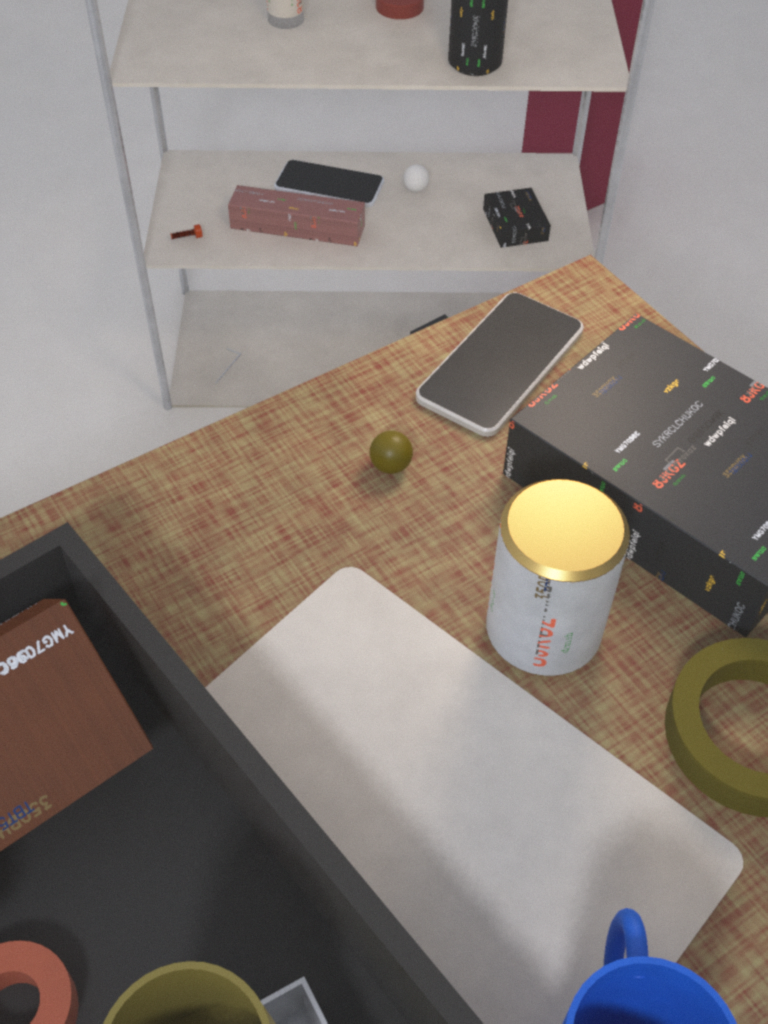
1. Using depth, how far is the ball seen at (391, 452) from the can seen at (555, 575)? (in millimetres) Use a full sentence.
distance from the ball seen at (391, 452) to the can seen at (555, 575) is roughly 201mm
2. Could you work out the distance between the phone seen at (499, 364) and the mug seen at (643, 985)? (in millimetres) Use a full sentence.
The distance separating the phone seen at (499, 364) and the mug seen at (643, 985) is roughly 488mm.
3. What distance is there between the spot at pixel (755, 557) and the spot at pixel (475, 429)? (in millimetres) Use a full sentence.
Measured point to point, the spot at pixel (755, 557) and the spot at pixel (475, 429) are 229mm apart.
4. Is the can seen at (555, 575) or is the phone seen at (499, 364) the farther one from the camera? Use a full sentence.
From the camera's viewpoint, the farther of the can seen at (555, 575) and the phone seen at (499, 364) is the phone.
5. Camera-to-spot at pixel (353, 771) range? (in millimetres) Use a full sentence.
The distance from the camera to the spot at pixel (353, 771) is 695mm.
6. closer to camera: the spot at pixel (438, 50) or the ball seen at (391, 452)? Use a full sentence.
Comparing the spot at pixel (438, 50) with the ball seen at (391, 452), the nearer to the camera is the ball seen at (391, 452).
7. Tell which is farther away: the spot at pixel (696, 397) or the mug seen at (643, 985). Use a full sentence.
Of the pair the spot at pixel (696, 397) and the mug seen at (643, 985), the one farther out is the spot at pixel (696, 397).
